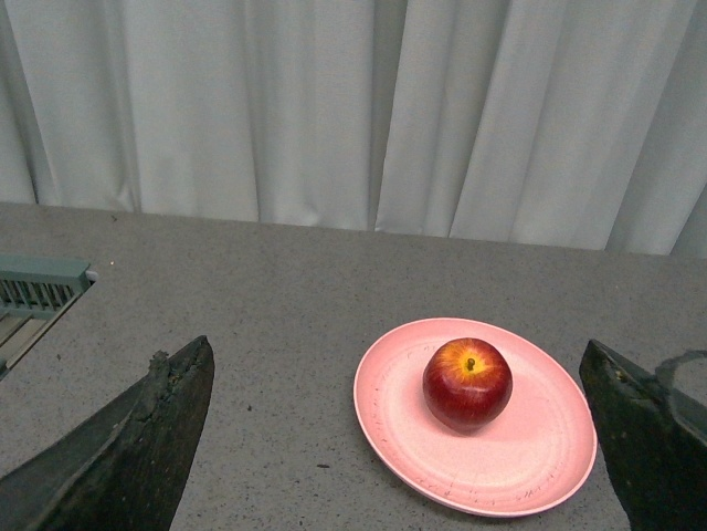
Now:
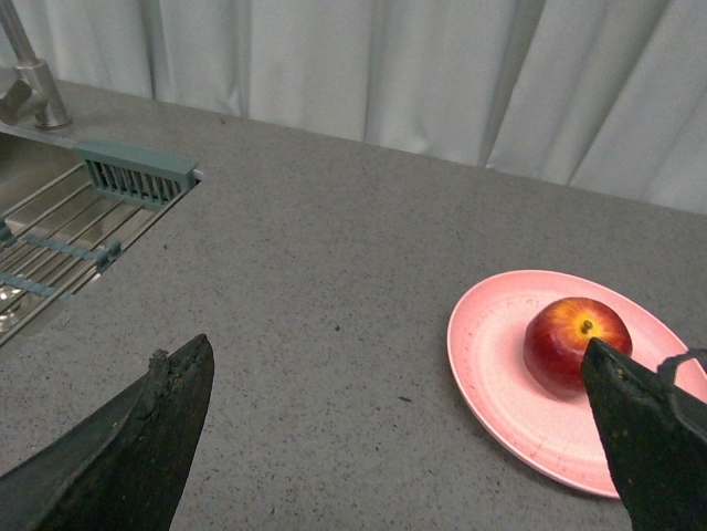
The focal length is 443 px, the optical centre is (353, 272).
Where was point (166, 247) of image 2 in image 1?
[59, 356]
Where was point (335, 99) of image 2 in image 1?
[225, 185]
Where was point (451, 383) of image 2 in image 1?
[364, 440]
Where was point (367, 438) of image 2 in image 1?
[290, 514]
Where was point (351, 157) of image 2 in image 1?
[248, 238]
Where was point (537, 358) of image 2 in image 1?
[435, 401]
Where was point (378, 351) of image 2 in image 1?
[292, 423]
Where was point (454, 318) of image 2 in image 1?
[359, 376]
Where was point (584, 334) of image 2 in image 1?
[470, 371]
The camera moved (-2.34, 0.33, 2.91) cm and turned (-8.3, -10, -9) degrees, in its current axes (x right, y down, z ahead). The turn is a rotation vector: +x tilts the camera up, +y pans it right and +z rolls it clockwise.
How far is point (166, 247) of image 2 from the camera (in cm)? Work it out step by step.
Same point in image 1: (59, 356)
Lens distortion: small
Without the rotation = (59, 356) rotated by (8.3, 10, 9) degrees = (158, 250)
Shift in x = 158 − 166 = -8 px, too small to triangulate
Estimated depth ≈ 50.1 cm
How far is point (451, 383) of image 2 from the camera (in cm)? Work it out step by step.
Same point in image 1: (364, 440)
Lens distortion: small
Without the rotation = (364, 440) rotated by (8.3, 10, 9) degrees = (419, 378)
Shift in x = 419 − 451 = -32 px
Pixels from centre = 419 − 353 = 66 px
Depth = (focal length × move right − pixels from centre × move ahead) ÷ shift = (443 × (-2.34) − 66 × 2.91) ÷ (-32) = (-1036.62 − 192.06) ÷ (-32) = -1228.68 ÷ (-32) = 38.4 cm
